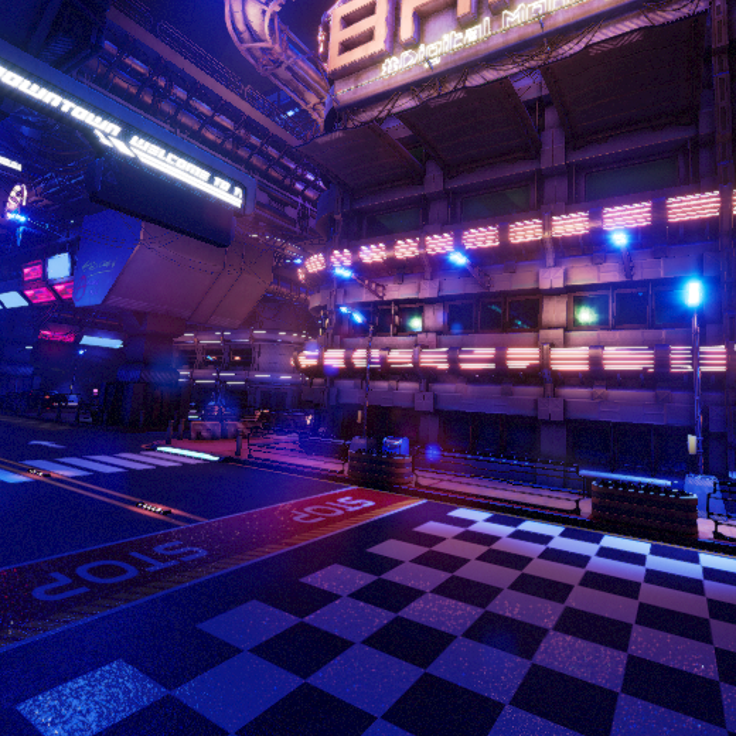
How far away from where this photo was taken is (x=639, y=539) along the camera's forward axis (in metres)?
10.3

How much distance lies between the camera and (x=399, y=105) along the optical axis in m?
19.7

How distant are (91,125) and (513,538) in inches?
436

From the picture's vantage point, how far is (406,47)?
18958 millimetres

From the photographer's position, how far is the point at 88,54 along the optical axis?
835 centimetres

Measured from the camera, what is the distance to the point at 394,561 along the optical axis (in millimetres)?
8445

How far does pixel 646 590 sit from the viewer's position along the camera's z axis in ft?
24.5

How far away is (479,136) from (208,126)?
17.5 meters

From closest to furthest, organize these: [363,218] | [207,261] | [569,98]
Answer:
1. [569,98]
2. [363,218]
3. [207,261]

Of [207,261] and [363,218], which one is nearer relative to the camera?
[363,218]

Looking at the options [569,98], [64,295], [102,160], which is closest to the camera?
[102,160]

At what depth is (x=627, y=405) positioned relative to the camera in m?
14.3

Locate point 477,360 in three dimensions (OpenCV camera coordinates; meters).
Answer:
(4.09, -0.33, 16.55)

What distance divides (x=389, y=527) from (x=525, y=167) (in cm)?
1421

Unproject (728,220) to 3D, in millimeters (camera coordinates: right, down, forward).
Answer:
(10779, -4433, 12632)

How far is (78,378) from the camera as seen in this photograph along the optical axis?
181ft

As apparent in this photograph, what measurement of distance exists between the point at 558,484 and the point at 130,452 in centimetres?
1728

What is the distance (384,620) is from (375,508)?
19.6 feet

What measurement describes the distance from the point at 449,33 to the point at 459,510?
18.9 m

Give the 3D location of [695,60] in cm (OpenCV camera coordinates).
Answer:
(929, -873, 1172)

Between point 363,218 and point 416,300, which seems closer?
point 416,300

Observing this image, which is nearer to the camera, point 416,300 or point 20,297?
point 416,300

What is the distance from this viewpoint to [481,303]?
18.2m
